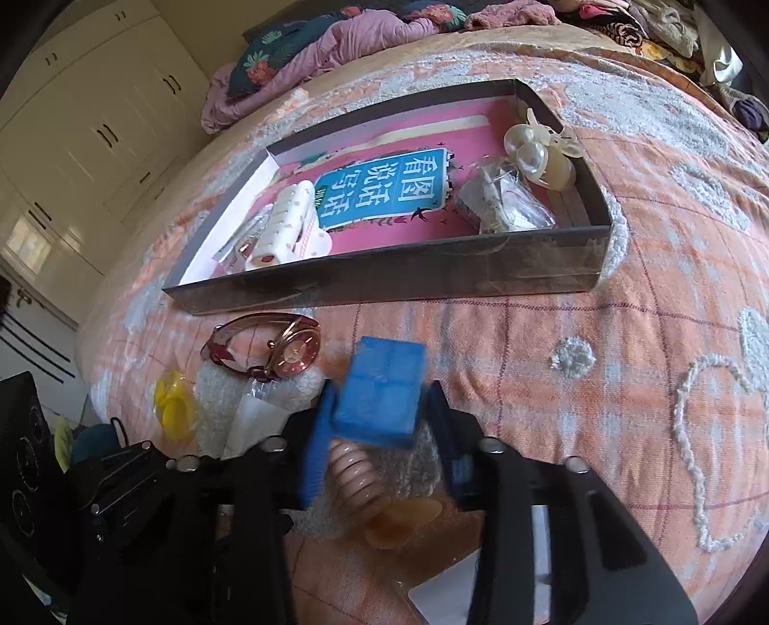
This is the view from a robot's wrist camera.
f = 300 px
How wide does the small blue box measure? roughly 3.0 centimeters
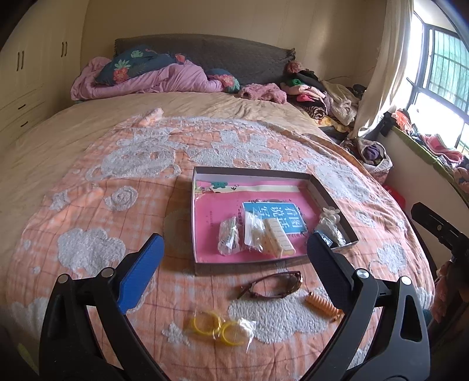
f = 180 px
How wide does the small packet at (228,234) measure? roughly 3.3 centimeters
